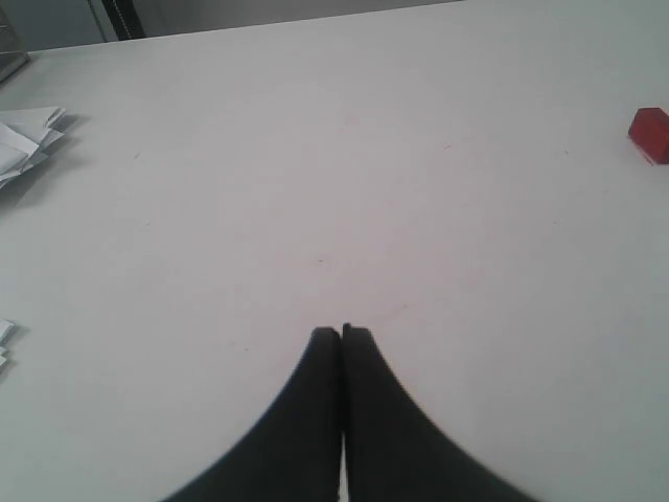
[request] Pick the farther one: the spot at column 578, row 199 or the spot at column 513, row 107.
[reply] the spot at column 513, row 107
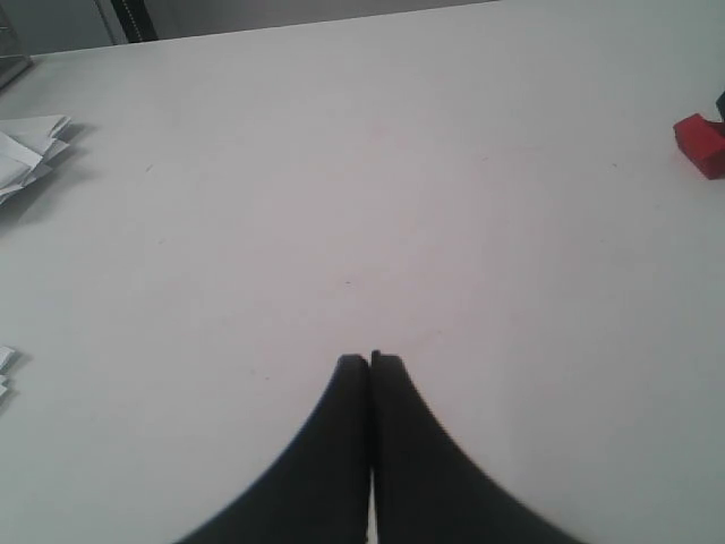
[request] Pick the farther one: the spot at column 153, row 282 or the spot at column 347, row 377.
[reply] the spot at column 153, row 282
